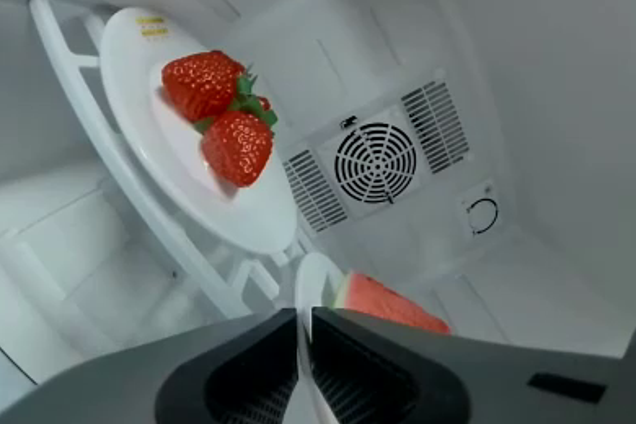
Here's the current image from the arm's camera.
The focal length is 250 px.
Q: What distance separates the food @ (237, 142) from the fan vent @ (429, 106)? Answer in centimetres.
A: They're about 19.1 centimetres apart.
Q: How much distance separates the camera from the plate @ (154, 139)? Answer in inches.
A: Depth: 3.0 inches.
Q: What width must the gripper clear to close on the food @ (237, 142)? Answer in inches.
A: Close to 1.2 inches.
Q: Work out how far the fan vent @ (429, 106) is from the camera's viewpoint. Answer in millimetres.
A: About 208 millimetres from the camera.
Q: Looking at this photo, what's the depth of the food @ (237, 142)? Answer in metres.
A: The food @ (237, 142) sits about 0.098 metres away.
